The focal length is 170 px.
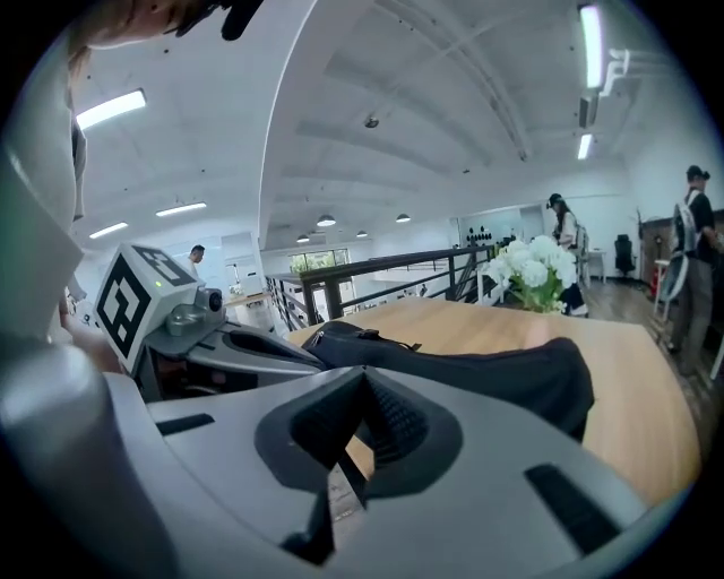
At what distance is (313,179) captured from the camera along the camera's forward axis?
3.946 metres

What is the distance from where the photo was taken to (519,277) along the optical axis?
251 mm

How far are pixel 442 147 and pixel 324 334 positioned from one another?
16.329 feet

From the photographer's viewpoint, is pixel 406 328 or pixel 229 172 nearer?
pixel 406 328

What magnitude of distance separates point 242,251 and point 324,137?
3.936m

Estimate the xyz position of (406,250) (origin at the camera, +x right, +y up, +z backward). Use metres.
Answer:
(1.493, 1.195, -5.831)

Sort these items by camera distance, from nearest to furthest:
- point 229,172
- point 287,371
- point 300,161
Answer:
point 287,371, point 229,172, point 300,161

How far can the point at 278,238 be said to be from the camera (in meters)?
5.586

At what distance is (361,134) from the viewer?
2.785 m

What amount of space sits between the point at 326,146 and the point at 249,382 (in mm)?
4248

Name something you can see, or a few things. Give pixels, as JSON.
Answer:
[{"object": "bag", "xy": [475, 368]}]

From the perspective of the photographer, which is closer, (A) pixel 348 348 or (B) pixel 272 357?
(B) pixel 272 357

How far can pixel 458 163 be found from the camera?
395.7 cm

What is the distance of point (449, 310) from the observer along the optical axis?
28.74 inches

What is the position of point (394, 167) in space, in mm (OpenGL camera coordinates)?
(834, 3238, -4168)

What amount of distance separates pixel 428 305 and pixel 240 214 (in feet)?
17.346

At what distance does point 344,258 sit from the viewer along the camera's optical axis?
20.335 feet

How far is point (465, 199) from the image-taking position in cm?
482.4
